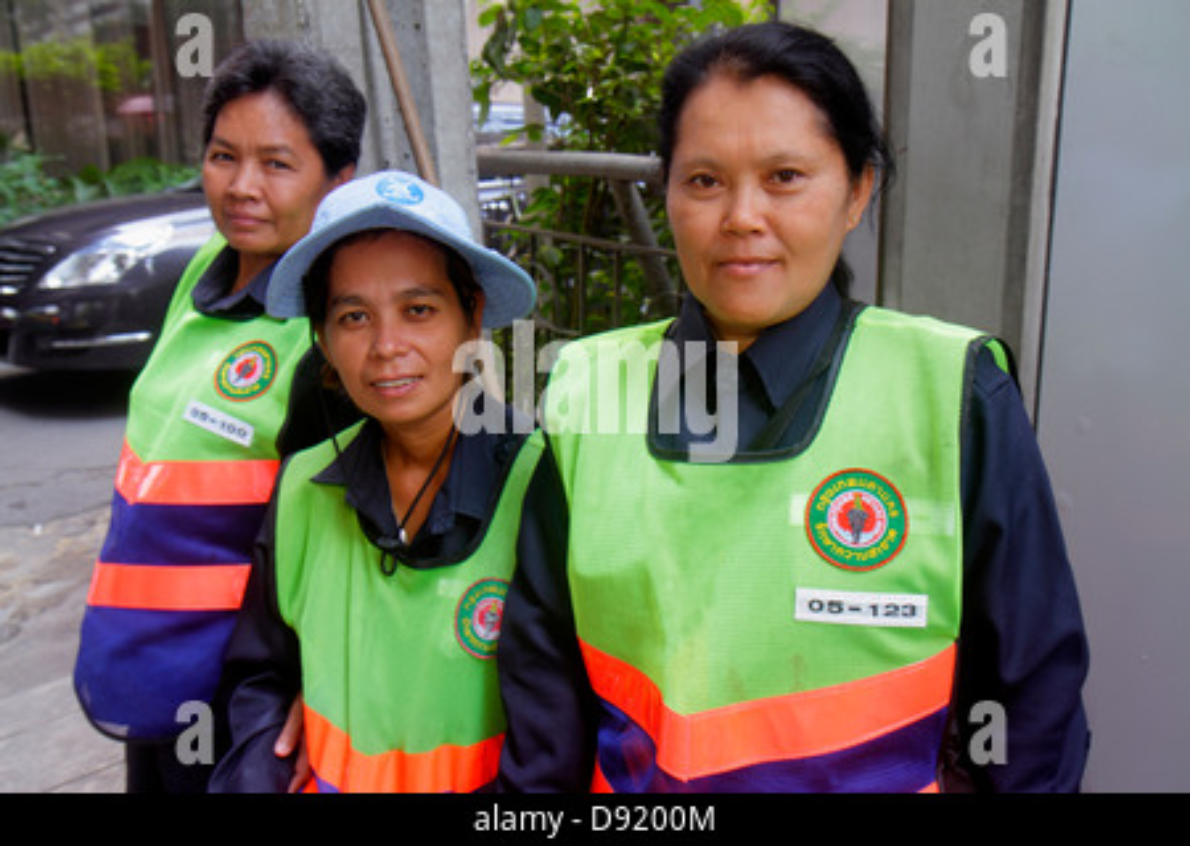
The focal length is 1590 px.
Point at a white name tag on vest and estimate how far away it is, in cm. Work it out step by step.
Position in the image: (863, 609)
Endpoints: (797, 604), (929, 609)
Apparent span = √((929 - 797)² + (609 - 604)²) = 132 px
Physical span ≈ 11.2 cm
Distance from the camera = focal length · physical span / apparent span = 1590 · 11.2 / 132 = 134.9 cm
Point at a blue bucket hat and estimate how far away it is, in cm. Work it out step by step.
Position in the image: (408, 218)
Endpoints: (310, 231), (527, 273)
Apparent span = √((527 - 310)² + (273 - 231)²) = 221 px
Physical span ≈ 21.8 cm
Distance from the camera = focal length · physical span / apparent span = 1590 · 21.8 / 221 = 156.8 cm
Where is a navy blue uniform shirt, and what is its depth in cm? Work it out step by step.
Position in the image: (992, 582)
Endpoints: (511, 598), (1072, 577)
Apparent span = √((1072 - 511)² + (598 - 577)²) = 561 px
Physical span ≈ 48.2 cm
Distance from the camera = focal length · physical span / apparent span = 1590 · 48.2 / 561 = 136.6 cm
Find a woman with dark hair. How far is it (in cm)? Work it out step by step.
Position in the image: (786, 495)
Endpoints: (744, 30), (813, 786)
Apparent span = √((813 - 744)² + (786 - 30)²) = 759 px
Physical span ≈ 66.2 cm
Distance from the camera = focal length · physical span / apparent span = 1590 · 66.2 / 759 = 138.7 cm
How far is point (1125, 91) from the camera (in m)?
1.751
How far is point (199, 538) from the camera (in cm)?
176.8
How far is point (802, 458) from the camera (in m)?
1.375
